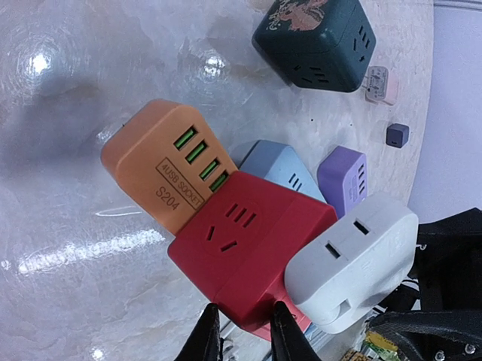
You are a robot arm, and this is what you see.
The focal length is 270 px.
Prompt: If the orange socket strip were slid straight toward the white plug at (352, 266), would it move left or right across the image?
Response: right

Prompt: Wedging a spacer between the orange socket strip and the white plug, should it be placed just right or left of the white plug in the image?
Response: left

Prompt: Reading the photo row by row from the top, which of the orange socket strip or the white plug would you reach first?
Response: the orange socket strip

